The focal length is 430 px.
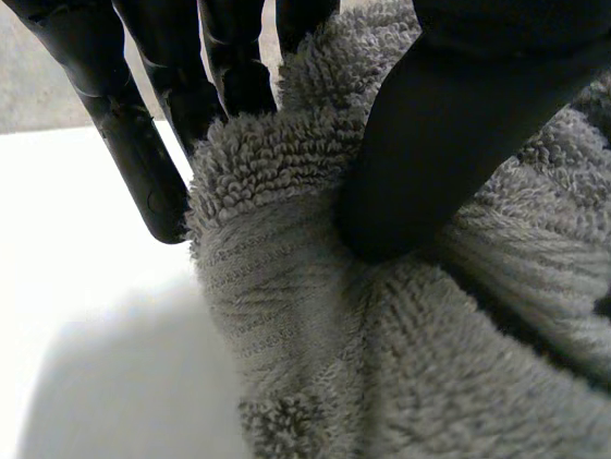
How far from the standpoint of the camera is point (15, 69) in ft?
1.764

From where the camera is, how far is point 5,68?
0.533 metres

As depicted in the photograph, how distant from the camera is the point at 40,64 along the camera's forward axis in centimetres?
54.8

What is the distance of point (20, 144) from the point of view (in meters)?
0.511

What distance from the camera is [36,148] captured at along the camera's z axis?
0.493 m

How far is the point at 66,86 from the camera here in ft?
1.867

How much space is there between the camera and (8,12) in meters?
0.515

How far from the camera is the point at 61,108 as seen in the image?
22.63 inches

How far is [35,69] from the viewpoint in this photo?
54.6 cm
